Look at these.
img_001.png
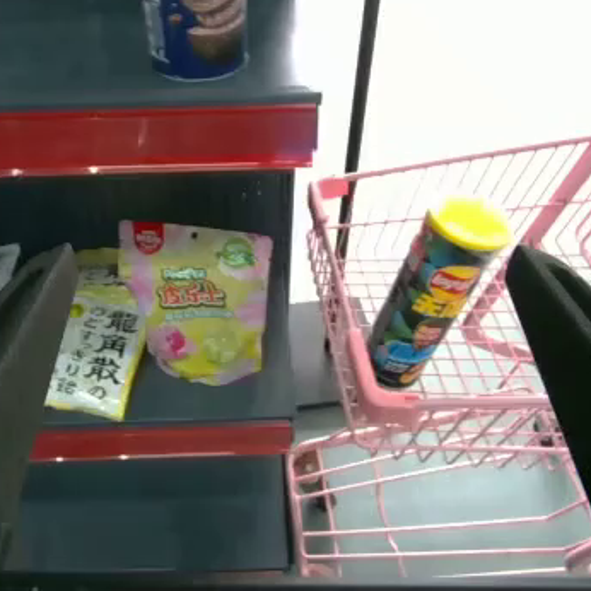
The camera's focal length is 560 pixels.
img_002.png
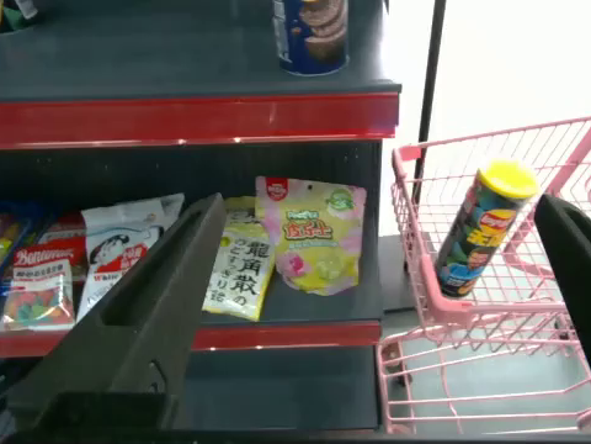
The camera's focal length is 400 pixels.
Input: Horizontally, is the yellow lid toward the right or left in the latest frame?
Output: Right.
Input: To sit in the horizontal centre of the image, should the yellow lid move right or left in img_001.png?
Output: Left.
